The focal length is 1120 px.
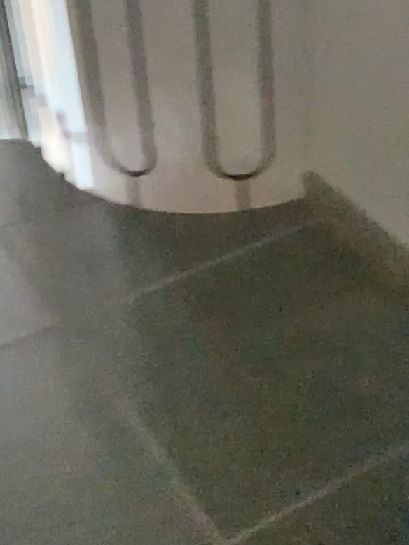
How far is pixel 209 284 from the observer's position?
2466 millimetres

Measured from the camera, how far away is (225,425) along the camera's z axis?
2133mm

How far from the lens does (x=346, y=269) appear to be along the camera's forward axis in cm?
246

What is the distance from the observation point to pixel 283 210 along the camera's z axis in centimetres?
266

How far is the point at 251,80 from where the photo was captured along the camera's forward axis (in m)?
2.86

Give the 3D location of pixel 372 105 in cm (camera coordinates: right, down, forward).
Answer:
(36, -35, 235)

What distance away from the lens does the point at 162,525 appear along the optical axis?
6.41ft

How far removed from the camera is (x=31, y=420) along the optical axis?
2185 millimetres

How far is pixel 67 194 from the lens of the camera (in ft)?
9.15

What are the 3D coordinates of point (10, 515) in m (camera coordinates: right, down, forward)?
(-0.33, 0.41, 2.01)

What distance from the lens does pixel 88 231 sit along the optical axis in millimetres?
2656
